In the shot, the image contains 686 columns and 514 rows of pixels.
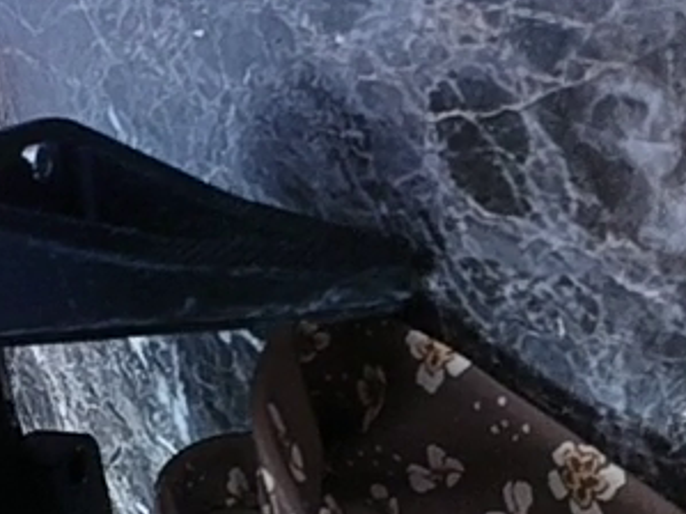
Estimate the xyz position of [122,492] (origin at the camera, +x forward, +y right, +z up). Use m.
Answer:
(0.241, -0.072, -0.076)

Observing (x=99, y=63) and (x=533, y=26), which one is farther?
(x=99, y=63)

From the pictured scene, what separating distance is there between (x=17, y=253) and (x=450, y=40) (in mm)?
61

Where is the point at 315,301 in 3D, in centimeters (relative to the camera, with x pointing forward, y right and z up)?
(10.2, -0.4, -0.6)

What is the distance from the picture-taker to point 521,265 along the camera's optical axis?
98mm

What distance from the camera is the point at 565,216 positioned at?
3.59 inches

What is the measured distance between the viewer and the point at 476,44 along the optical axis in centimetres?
9.5

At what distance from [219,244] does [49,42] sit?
130 mm

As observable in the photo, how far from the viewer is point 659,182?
0.081 meters

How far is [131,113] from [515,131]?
0.104 metres

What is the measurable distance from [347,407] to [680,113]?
0.069 meters

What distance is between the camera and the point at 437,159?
0.105m

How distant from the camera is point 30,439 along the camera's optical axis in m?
0.151

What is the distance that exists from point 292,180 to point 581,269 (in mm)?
56

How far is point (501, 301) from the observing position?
102 millimetres

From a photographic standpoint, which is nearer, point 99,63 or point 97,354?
point 99,63

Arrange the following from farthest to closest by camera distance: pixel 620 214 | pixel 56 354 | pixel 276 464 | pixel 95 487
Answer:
1. pixel 56 354
2. pixel 95 487
3. pixel 276 464
4. pixel 620 214

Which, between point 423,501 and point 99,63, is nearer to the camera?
point 423,501

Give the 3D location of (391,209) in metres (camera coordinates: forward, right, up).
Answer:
(0.114, 0.007, 0.007)

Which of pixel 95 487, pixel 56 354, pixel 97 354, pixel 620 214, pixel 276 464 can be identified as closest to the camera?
pixel 620 214

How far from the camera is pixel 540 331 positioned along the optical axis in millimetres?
98

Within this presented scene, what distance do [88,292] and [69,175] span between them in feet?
0.125

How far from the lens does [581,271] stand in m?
0.091
